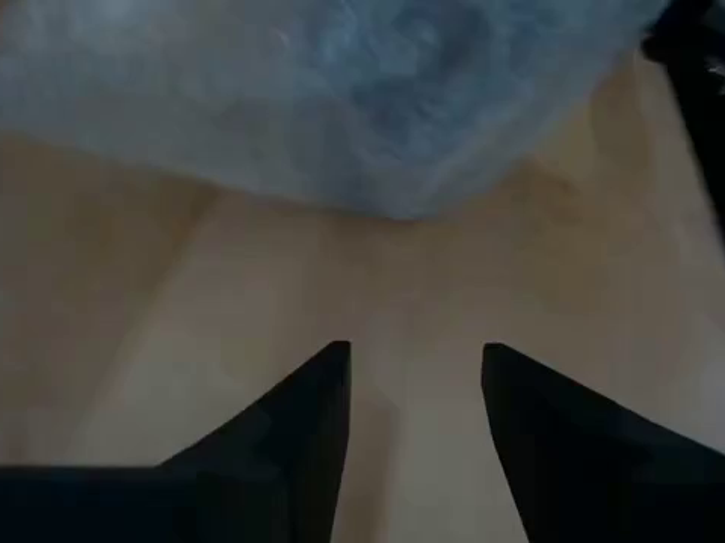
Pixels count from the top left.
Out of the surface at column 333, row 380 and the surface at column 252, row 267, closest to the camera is the surface at column 333, row 380.
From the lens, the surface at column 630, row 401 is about 18.3 cm away.
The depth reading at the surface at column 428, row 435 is 15.5 cm.
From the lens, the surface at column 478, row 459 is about 15.4 cm away.
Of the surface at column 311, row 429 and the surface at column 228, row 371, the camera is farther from the surface at column 228, row 371.
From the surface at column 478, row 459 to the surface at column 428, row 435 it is 1.8 cm.
